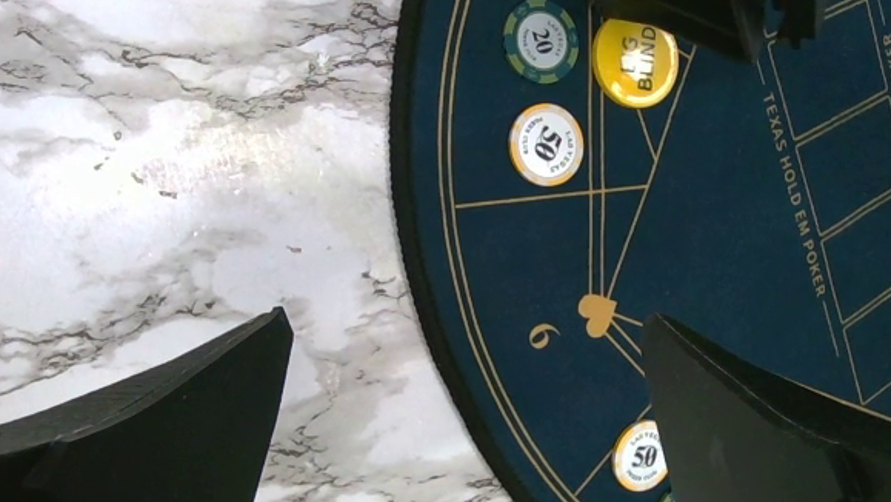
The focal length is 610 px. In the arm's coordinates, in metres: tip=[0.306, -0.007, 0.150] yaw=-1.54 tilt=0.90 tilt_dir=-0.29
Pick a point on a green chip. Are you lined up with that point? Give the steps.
Green chip: pixel (539, 28)
Going straight down, the gripper lands at: (365, 284)
Error right in the picture ≈ 0.082 m
Error up in the picture ≈ 0.123 m
Picture right, in the arm's axes = (cos(yaw), sin(yaw)) = (cos(-1.54), sin(-1.54)) = (0.031, -1.000)
Picture up, in the arm's axes = (-sin(yaw), cos(yaw)) = (1.000, 0.031)
Move = error right × picture right + error up × picture up = 0.082 × (0.031, -1.000) + 0.123 × (1.000, 0.031) = (0.126, -0.078) m
New position = tip + move = (0.306, -0.007) + (0.126, -0.078) = (0.432, -0.085) m
Length of the move = √(0.126² + (-0.078)²) = 0.148 m
Lined up (within 0.02 m)? 0.148 ≥ 0.02, so no
